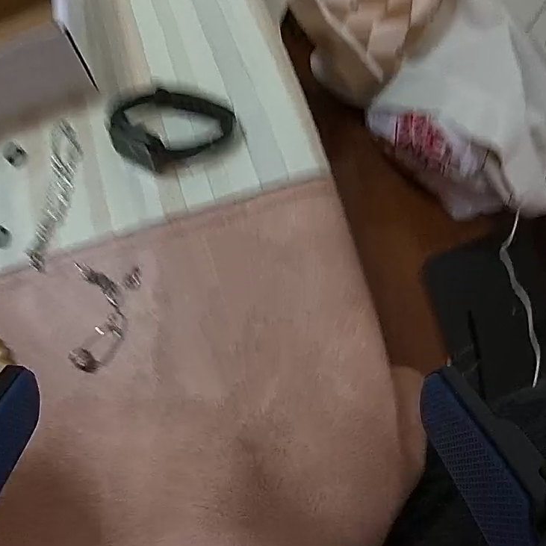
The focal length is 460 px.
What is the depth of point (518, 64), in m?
0.573
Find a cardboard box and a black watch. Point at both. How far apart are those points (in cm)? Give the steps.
Cardboard box: at (1, 49), depth ≈ 23.2 cm
Black watch: at (143, 147), depth ≈ 25.3 cm
Difference across the image ≈ 10.5 cm
Depth difference = 25.3 − 23.2 = 2.1 cm
Straight-line distance = √(difference across the image² + depth difference²) = √(10.5² + 2.1²) = 10.7 cm
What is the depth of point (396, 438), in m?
0.230
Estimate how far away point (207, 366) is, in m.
0.247
